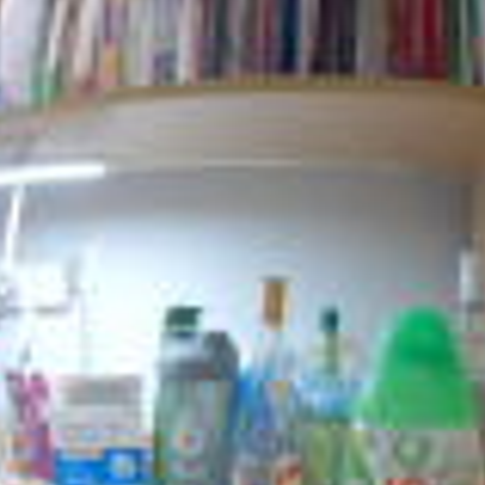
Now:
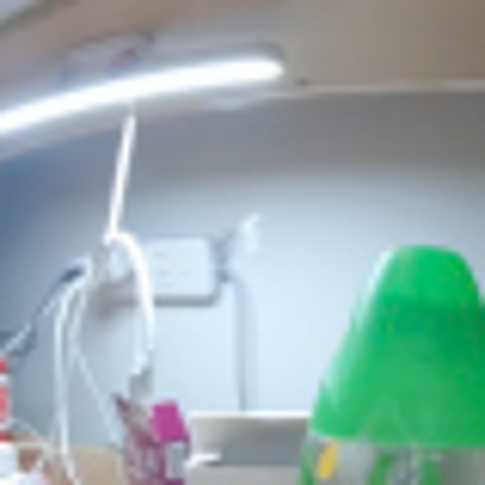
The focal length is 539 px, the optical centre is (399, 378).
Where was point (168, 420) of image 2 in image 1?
[39, 384]
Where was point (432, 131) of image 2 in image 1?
[216, 185]
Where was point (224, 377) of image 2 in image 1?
[72, 355]
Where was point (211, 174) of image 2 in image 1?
[67, 215]
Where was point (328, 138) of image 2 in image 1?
[146, 189]
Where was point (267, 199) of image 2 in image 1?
[103, 234]
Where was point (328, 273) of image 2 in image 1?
[143, 287]
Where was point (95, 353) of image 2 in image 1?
out of view
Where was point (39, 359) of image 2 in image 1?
out of view
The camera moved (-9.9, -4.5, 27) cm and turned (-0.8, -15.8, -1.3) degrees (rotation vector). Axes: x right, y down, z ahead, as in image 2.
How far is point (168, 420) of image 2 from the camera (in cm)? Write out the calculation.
In image 1: (39, 384)
Lens distortion: too large to triangulate
Depth by eye: about 41.9 cm
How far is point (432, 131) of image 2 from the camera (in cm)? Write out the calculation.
In image 1: (216, 185)
Lens distortion: too large to triangulate
Depth by eye: about 57.0 cm
